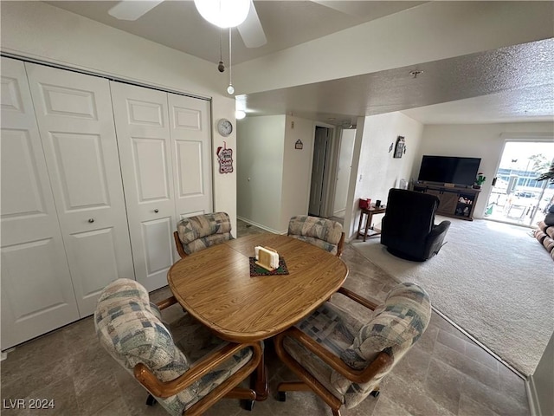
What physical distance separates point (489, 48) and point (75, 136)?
2.77m

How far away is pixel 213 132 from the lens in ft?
8.11

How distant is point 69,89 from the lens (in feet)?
5.22

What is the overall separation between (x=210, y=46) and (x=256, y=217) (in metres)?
3.05

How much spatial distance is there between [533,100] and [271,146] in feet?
12.8

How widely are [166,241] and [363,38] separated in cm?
256

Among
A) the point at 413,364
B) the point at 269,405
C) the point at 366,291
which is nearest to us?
the point at 269,405

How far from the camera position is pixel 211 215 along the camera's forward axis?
2.12 m

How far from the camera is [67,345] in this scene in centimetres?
169

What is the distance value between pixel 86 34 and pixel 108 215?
4.64 ft

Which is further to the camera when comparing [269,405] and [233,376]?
[269,405]

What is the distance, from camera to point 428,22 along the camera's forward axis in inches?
48.6

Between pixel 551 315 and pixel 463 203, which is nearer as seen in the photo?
pixel 551 315

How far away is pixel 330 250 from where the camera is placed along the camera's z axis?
2037 mm

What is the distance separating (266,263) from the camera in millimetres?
1550

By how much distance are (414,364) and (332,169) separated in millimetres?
3831

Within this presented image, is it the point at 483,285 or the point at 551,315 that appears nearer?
the point at 551,315

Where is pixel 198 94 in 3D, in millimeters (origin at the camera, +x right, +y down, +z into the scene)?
(-846, -1229, 2279)

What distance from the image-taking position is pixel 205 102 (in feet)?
7.78

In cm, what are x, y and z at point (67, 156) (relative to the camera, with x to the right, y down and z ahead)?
(-163, -40, 165)

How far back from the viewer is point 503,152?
17.6ft

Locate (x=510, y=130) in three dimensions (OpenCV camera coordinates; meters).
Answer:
(5.74, -1.91, 5.20)

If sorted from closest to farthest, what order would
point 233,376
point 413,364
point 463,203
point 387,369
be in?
point 387,369 → point 233,376 → point 413,364 → point 463,203
